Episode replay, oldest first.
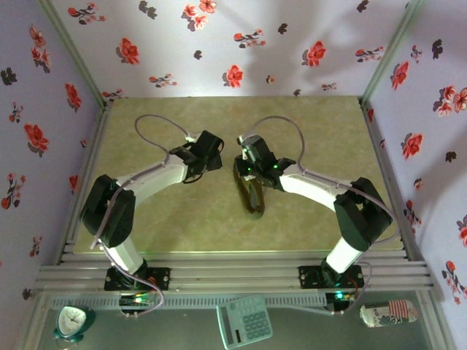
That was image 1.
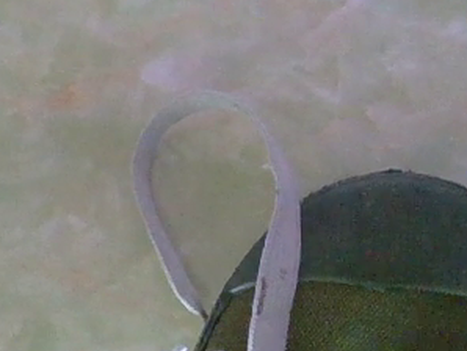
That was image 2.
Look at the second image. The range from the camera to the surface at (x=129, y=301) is 22.1 cm.
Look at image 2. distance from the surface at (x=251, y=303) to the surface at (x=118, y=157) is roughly 9.3 cm
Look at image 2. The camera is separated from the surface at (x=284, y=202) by 18.9 cm.
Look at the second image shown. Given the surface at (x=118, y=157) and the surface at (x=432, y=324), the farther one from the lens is the surface at (x=118, y=157).
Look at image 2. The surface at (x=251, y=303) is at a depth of 18.0 cm.
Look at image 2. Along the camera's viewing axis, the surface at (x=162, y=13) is 26.7 cm out.
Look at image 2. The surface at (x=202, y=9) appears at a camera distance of 26.5 cm.
